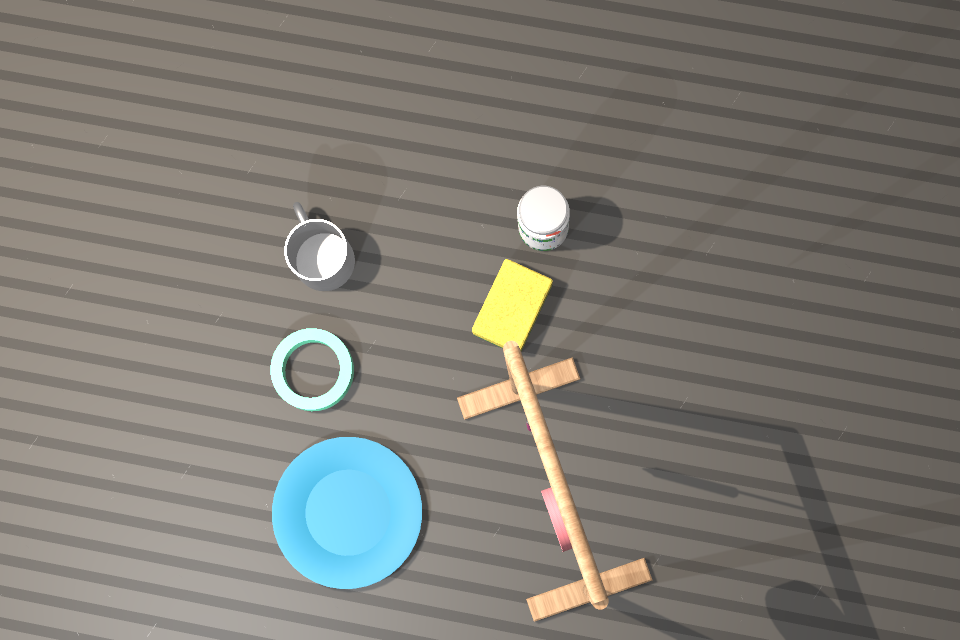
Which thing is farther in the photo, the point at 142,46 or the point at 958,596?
the point at 142,46

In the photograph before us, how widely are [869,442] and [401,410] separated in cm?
60.7

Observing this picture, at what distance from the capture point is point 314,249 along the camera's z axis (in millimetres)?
2045

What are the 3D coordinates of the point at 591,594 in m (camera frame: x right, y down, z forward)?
(0.113, 0.278, 1.553)

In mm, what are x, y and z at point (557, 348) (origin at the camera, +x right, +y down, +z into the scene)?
(102, 37, 2015)

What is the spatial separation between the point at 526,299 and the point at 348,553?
40.1 cm

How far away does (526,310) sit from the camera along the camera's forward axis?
198.8 cm

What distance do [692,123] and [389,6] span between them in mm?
441

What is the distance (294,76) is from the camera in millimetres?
2085

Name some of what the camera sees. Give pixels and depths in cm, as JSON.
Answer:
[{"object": "mug", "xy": [318, 253], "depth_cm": 204.4}, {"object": "jar", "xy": [543, 218], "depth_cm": 192.8}]

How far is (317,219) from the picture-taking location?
1.971 metres

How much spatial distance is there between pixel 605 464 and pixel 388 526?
0.959ft

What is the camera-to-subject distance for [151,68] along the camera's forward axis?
2.095m

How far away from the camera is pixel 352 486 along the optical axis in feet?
6.550

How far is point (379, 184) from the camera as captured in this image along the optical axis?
205.8cm

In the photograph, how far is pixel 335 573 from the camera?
1.973m
